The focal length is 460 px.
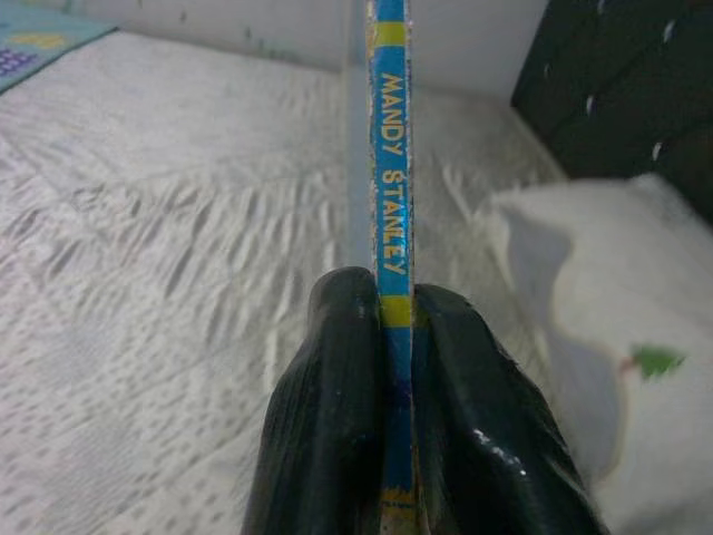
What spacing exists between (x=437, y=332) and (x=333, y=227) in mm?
702

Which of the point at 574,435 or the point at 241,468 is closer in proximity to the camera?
the point at 241,468

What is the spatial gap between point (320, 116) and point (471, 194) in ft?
1.406

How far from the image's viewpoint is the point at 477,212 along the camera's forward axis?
87.4cm

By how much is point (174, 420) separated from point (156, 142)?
0.610 m

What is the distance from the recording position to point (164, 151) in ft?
2.797

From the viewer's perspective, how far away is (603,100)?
3.323ft

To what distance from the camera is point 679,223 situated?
0.640m

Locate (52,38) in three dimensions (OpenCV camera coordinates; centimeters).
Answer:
(-78.4, -57.8, 115.0)

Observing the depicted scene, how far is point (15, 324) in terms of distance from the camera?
1.665 ft

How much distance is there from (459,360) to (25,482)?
1.562ft

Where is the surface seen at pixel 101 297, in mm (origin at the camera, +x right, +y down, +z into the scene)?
(-322, 38, 560)

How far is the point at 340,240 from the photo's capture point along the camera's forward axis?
74.8 cm

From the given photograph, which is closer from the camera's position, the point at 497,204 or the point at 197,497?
the point at 197,497

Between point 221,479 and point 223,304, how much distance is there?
229 millimetres

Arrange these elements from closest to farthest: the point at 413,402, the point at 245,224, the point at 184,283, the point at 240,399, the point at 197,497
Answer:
the point at 413,402 → the point at 197,497 → the point at 240,399 → the point at 184,283 → the point at 245,224

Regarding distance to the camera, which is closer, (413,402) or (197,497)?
(413,402)

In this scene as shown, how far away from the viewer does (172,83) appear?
1.101 meters

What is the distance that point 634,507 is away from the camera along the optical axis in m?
0.425

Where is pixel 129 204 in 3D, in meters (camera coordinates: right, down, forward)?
(-0.366, -0.098, 0.712)

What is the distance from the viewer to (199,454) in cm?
43.7

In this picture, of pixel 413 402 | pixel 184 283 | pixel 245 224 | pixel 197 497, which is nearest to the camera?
pixel 413 402

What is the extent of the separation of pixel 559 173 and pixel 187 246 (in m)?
0.900
